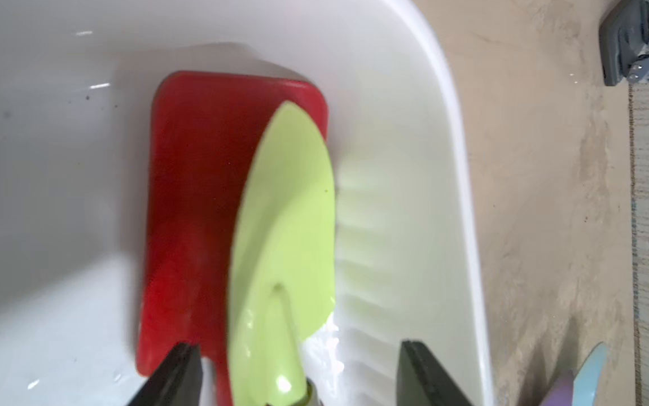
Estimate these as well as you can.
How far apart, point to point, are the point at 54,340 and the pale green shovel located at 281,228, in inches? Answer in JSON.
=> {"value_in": 2.8}
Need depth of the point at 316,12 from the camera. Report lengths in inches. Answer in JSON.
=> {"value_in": 3.9}
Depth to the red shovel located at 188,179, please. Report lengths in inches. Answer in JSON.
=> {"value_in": 4.3}
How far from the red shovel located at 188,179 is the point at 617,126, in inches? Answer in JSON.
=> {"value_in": 18.4}
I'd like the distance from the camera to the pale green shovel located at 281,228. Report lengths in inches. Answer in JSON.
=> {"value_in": 4.4}
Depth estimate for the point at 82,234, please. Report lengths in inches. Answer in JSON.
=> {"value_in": 4.3}
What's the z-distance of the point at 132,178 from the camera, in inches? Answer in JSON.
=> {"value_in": 4.5}
